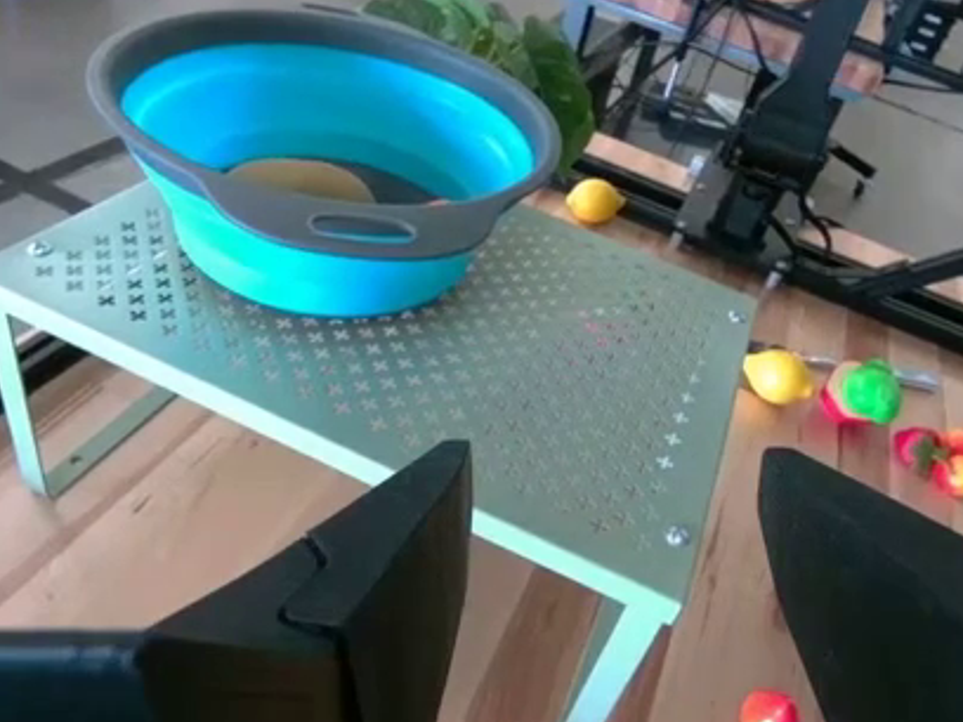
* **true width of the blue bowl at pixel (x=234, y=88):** 17 cm
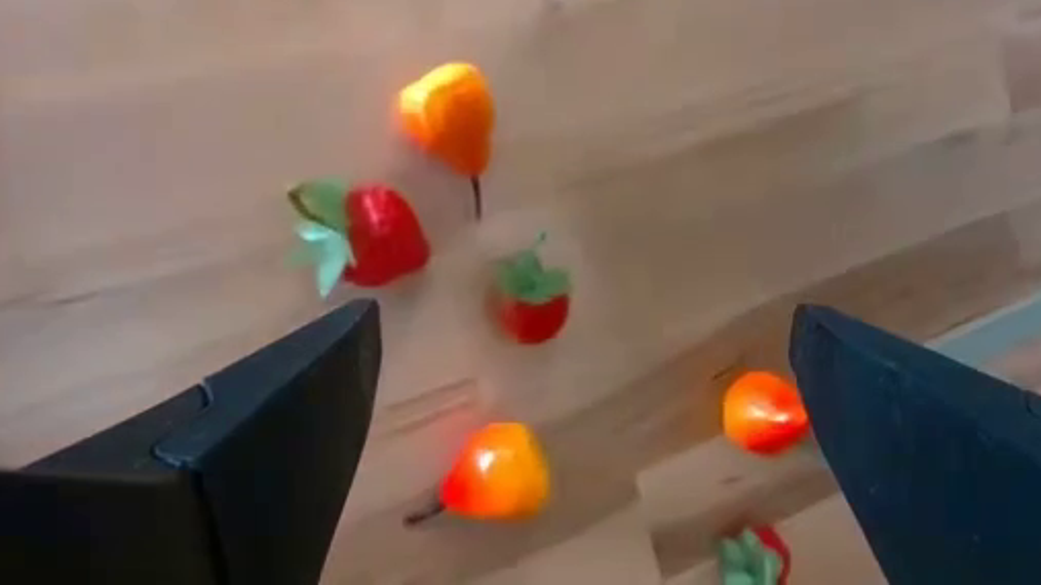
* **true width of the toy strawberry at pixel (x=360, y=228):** 4 cm
